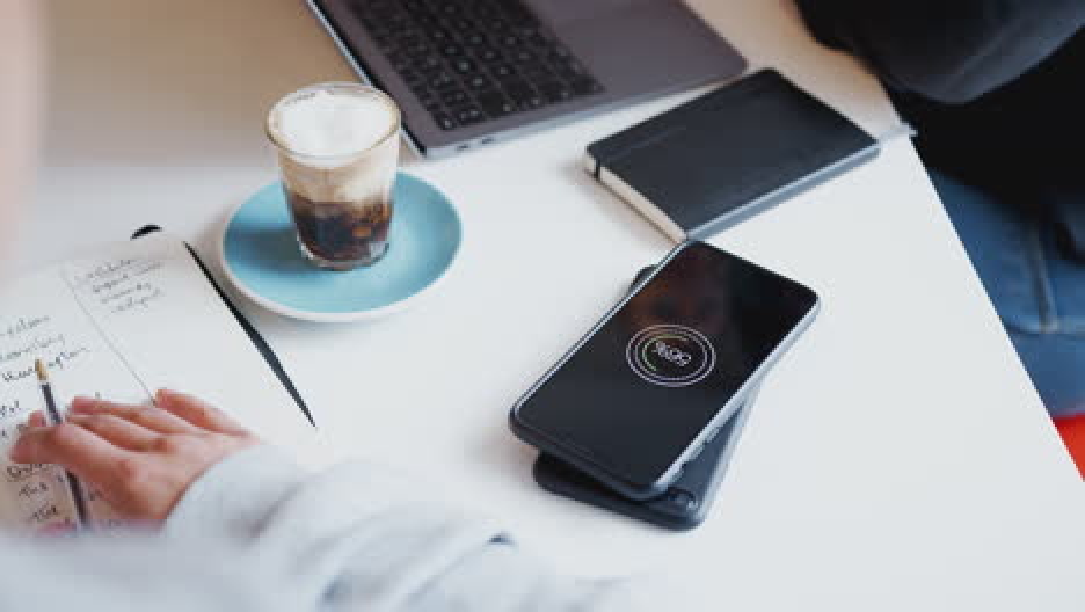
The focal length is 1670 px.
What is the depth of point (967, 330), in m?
0.936
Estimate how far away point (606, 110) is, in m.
1.062
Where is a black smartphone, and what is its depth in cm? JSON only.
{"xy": [664, 369], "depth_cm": 87.1}
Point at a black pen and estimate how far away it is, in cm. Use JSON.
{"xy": [56, 420], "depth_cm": 83.1}
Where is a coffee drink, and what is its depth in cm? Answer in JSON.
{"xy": [337, 170], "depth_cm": 90.0}
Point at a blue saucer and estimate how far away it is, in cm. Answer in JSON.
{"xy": [341, 290], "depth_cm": 92.7}
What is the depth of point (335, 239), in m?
0.929
